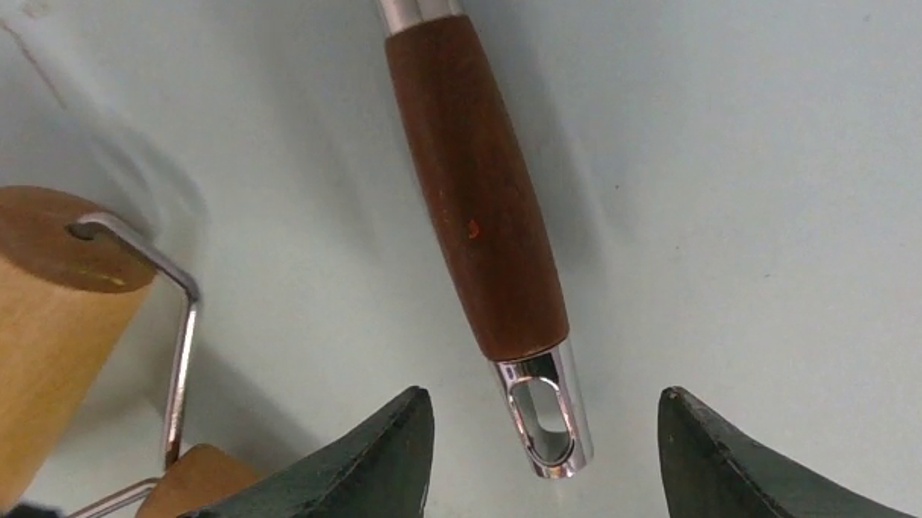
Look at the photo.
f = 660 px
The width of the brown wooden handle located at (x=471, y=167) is 0.9 in.
